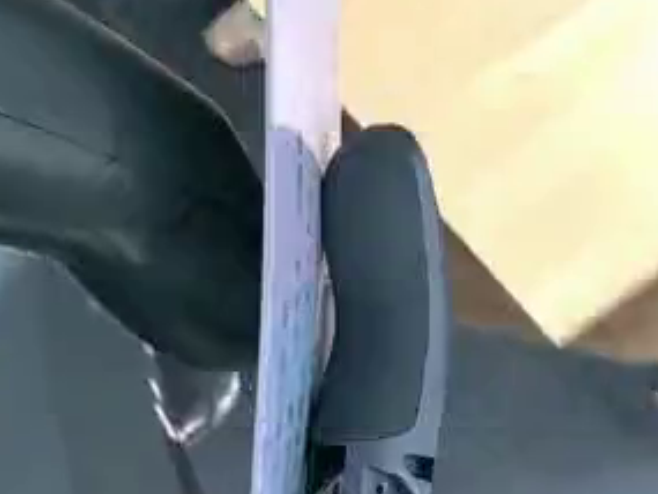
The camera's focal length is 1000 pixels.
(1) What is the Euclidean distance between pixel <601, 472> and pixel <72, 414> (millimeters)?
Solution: About 1841 mm
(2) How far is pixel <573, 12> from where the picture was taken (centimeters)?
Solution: About 40.1 cm
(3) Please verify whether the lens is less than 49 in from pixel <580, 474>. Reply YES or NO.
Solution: NO
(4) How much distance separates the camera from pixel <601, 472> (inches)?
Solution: About 102.5 in
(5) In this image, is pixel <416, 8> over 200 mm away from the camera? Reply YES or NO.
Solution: YES
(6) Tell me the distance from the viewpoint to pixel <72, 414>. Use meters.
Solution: About 1.118 m
